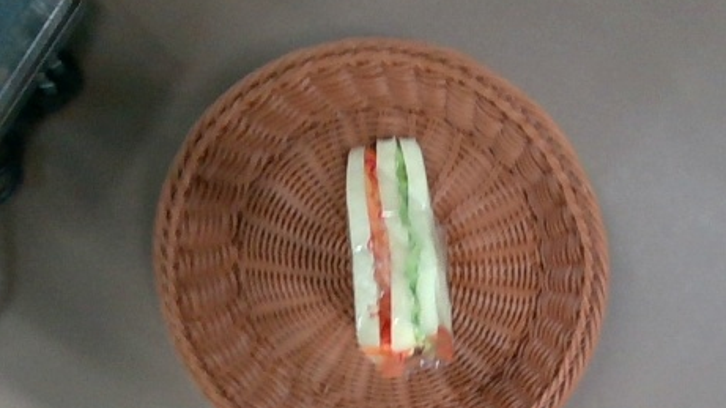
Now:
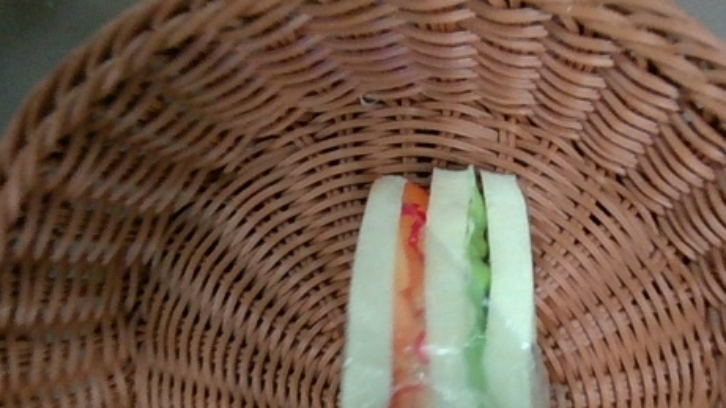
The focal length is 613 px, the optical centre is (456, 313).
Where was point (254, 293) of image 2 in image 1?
[297, 218]
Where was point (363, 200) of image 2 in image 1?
[345, 162]
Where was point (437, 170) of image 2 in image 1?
[378, 141]
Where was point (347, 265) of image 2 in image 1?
[342, 197]
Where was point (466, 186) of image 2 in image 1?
[393, 147]
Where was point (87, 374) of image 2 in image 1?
[217, 271]
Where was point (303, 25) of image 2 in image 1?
[307, 84]
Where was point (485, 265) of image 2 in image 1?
[405, 179]
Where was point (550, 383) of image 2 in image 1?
[452, 242]
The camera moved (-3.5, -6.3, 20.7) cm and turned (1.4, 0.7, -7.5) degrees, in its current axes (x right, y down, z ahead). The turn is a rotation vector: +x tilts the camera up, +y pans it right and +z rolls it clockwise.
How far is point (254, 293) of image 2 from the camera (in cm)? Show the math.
Same point in image 1: (297, 218)
Lens distortion: small
Corrected for the turn = (297, 218) rotated by (-1.4, -0.7, 7.5) degrees = (302, 213)
Disparity in y = 213 - 293 = -80 px
Pixels from centre = 213 - 313 = -100 px
Depth = (focal length × move down - pixels from centre × move ahead) / disparity = (613 × (-6.3) - (-100) × 20.7) / (-80) = (-3861.9 - (-2070)) / (-80) = -1791.9 / (-80) = 22.4 cm
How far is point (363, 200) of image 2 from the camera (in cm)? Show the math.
Same point in image 1: (345, 162)
Lens distortion: small
Corrected for the turn = (345, 162) rotated by (-1.4, -0.7, 7.5) degrees = (358, 164)
Disparity in y = 164 - 200 = -36 px
Pixels from centre = 164 - 313 = -149 px
Depth = (focal length × move down - pixels from centre × move ahead) / disparity = (613 × (-6.3) - (-149) × 20.7) / (-36) = (-3861.9 - (-3084.3)) / (-36) = -777.6 / (-36) = 21.6 cm
